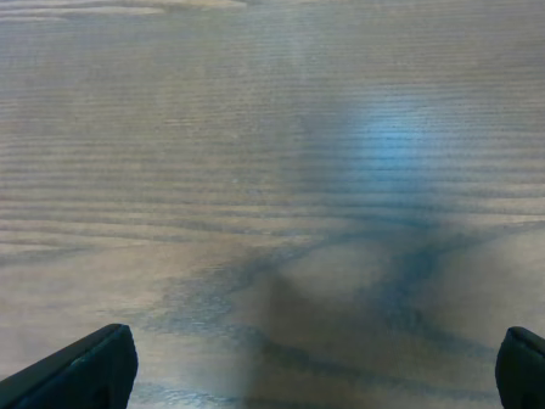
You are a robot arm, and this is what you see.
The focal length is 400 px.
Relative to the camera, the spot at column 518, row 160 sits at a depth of 211 mm.
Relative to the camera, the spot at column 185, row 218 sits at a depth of 226 mm.
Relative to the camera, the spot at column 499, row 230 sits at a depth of 196 mm.
